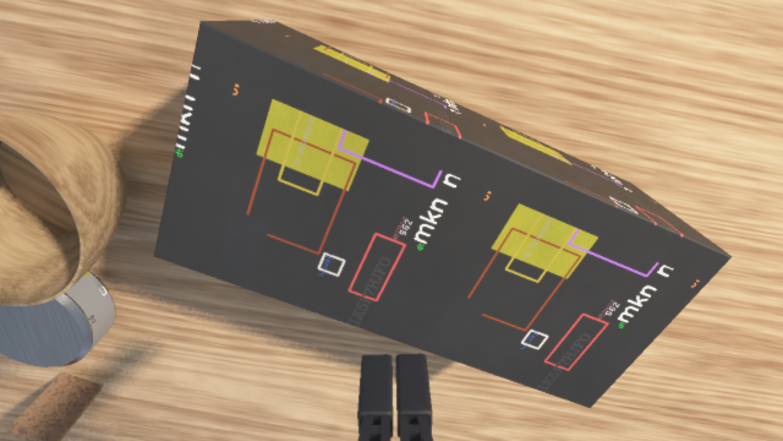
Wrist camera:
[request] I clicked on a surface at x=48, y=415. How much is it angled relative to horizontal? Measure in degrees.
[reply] approx. 90 deg
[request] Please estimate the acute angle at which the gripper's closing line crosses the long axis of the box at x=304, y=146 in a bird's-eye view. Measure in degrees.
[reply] approx. 24 deg
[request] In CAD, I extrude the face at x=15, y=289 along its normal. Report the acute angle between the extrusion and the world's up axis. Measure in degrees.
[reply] approx. 85 deg
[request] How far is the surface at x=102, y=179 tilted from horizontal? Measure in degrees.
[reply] approx. 77 deg
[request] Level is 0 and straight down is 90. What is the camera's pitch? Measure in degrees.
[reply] approx. 64 deg
